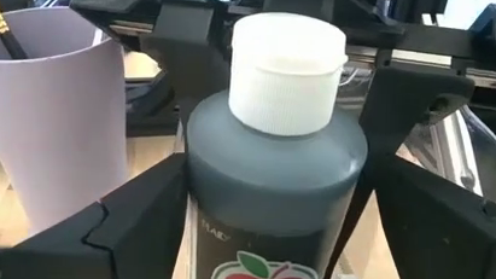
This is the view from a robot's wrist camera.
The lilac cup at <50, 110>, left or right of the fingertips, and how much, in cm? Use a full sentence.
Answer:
Centering the tool tip on the lilac cup at <50, 110> calls for a sideways translation of 9.6 cm to the left.
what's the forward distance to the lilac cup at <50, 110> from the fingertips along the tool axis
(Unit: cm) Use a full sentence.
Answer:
To be level with the lilac cup at <50, 110>, the gripper must still advance 6.3 cm.
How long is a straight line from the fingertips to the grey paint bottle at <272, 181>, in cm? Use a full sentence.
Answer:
The straight-line distance between the gripper tips and the grey paint bottle at <272, 181> is 2.7 cm.
